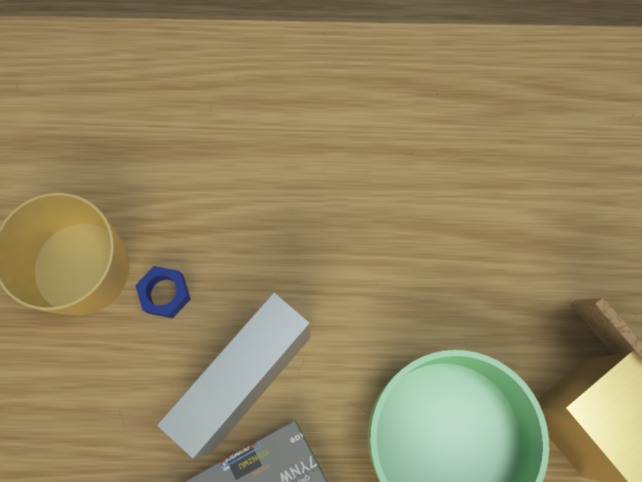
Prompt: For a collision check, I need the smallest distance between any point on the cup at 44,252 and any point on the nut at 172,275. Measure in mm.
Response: 8

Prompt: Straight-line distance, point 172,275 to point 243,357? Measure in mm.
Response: 87

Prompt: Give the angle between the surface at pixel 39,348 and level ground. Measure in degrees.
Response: 0

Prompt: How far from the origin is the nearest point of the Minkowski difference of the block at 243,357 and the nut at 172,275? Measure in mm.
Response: 44

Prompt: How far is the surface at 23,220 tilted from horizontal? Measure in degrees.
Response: 86

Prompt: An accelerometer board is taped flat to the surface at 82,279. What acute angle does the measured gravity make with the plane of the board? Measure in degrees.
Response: 90

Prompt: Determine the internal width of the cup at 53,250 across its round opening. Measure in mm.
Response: 59

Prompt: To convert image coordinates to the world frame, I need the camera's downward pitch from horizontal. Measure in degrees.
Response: 76

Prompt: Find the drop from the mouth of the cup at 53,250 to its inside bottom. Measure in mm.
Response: 44

